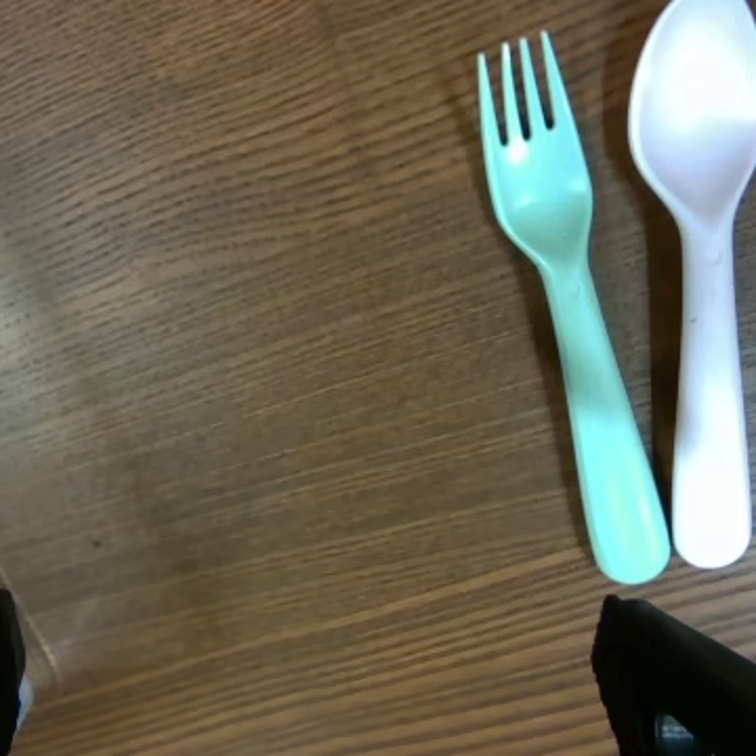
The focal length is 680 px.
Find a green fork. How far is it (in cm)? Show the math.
Position in the image: (534, 164)
Opposite edges: (504, 45), (639, 583)
Apparent size = sqrt((639 - 504)^2 + (583 - 45)^2) = 555 px
Physical size: about 15.8 cm
Depth = focal length * physical size / apparent size = 680 * 15.8 / 555 = 19.4 cm
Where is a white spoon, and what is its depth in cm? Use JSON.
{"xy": [698, 91], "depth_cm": 16.7}
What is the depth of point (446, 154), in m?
0.19
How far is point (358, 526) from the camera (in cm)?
21.8
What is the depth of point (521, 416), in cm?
20.4
